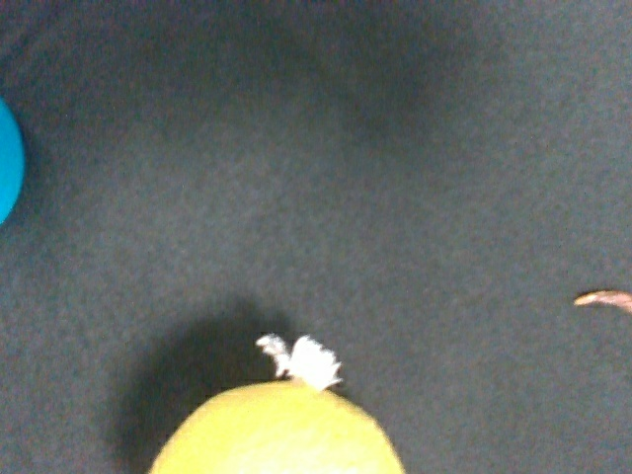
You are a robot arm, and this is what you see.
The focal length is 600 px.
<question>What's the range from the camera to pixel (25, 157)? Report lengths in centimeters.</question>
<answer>18.3</answer>
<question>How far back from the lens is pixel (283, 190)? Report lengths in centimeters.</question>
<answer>18.0</answer>
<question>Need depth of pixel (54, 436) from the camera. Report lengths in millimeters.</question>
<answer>182</answer>
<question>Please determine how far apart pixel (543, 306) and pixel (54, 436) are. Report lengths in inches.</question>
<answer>5.9</answer>
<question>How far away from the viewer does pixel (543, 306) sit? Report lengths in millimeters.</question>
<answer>177</answer>
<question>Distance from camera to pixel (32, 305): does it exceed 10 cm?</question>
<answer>Yes</answer>
